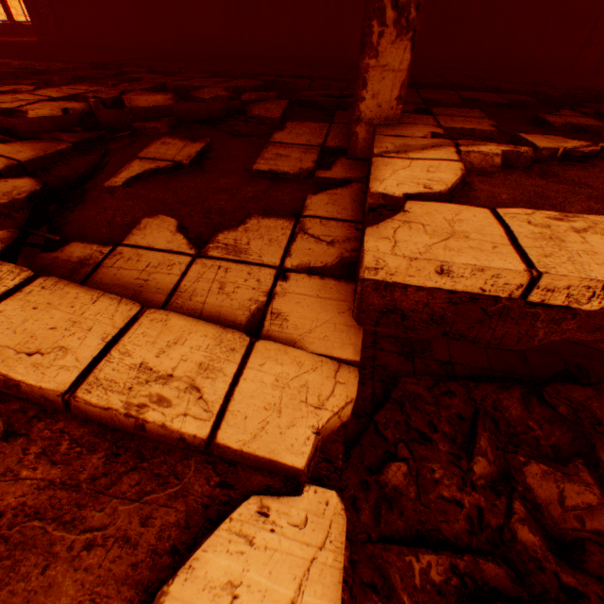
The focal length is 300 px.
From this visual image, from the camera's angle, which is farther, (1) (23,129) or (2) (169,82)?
(2) (169,82)

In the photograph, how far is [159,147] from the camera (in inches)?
115

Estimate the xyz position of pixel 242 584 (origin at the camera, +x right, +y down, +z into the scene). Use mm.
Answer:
(-169, 798, 853)

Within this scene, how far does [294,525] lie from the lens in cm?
99

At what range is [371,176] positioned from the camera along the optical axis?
158 centimetres

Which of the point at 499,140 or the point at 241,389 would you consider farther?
the point at 499,140

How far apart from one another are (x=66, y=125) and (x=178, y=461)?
344 cm

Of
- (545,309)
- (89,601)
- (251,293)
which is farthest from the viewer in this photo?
(251,293)

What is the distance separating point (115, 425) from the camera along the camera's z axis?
117cm

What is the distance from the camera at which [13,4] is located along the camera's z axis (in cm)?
3441

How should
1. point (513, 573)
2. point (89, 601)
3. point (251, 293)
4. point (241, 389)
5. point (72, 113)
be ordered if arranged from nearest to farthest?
point (89, 601) < point (241, 389) < point (251, 293) < point (513, 573) < point (72, 113)

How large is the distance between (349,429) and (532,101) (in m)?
5.05

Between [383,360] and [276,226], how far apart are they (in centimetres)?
297

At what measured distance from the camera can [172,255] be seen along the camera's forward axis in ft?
6.43

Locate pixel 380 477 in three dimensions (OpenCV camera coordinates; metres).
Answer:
(0.74, 1.64, 2.83)

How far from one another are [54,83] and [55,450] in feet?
18.0

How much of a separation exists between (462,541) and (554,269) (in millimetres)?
2662

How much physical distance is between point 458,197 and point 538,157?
1.10m

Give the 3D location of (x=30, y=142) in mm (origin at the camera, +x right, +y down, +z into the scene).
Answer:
(-2376, -1393, 2645)

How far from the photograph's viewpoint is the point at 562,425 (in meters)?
2.91

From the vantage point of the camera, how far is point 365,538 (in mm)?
2506

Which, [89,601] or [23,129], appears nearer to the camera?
[89,601]

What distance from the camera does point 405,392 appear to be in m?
3.68
